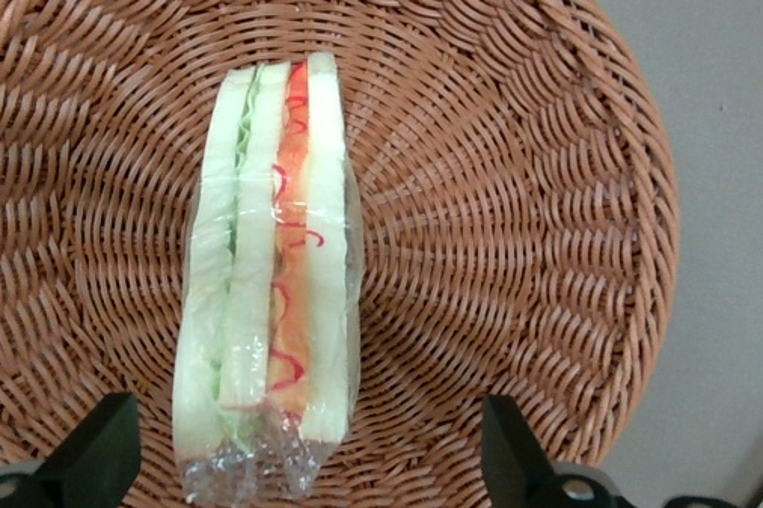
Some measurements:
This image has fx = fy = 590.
Q: Which one's closer to the fingers, the basket located at (534, 226) or the sandwich located at (269, 285)?
A: sandwich
